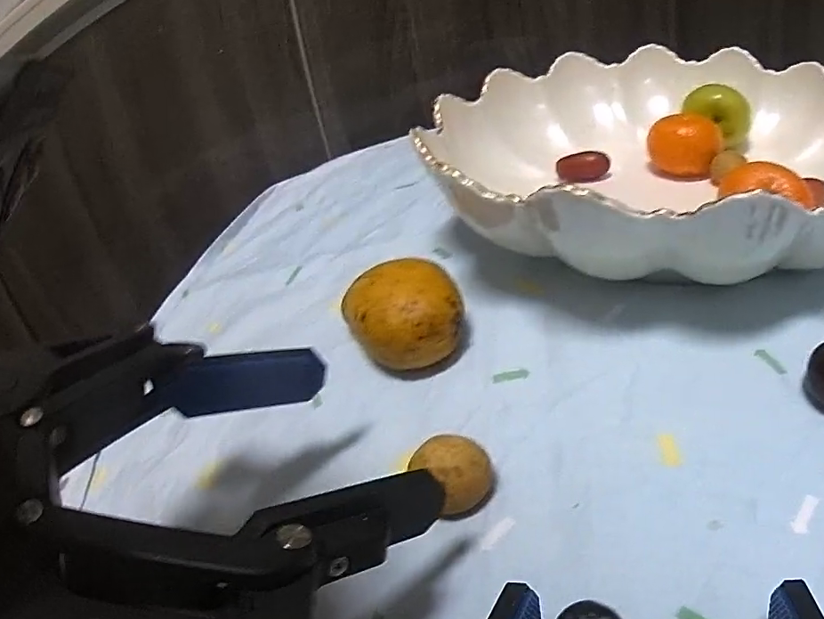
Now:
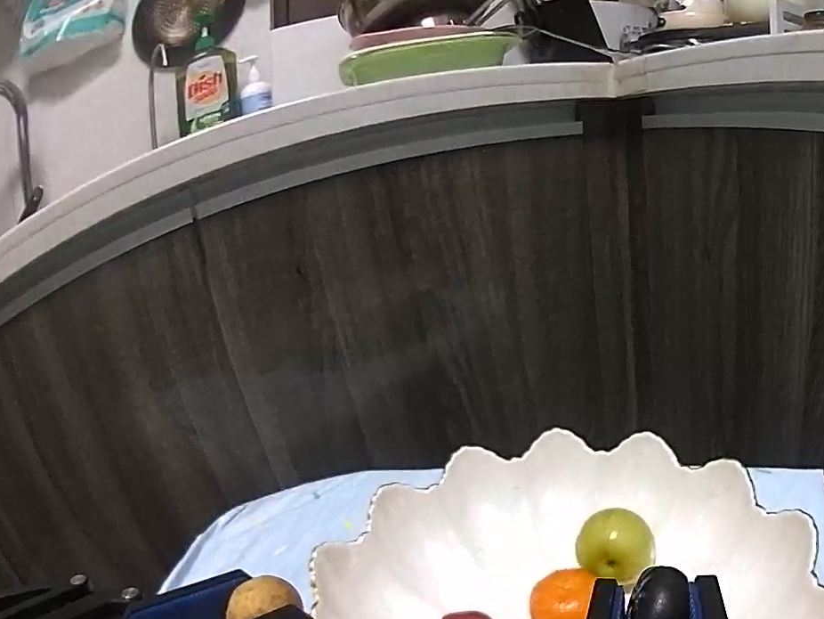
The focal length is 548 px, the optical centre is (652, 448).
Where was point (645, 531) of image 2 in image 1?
[744, 100]
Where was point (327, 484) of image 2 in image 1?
[395, 140]
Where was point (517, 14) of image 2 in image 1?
out of view
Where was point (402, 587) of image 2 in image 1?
[512, 149]
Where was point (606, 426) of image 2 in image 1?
hidden
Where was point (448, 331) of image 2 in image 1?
[513, 24]
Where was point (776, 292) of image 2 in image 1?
out of view
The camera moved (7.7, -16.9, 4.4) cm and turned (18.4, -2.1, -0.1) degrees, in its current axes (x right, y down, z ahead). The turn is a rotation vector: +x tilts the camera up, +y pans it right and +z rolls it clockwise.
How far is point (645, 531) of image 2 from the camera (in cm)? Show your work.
Match in image 1: (744, 100)
Lens distortion: too large to triangulate
Depth ≈ 31.5 cm
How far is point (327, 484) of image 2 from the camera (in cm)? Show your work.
Match in image 1: (395, 140)
Lens distortion: too large to triangulate
Depth ≈ 43.0 cm
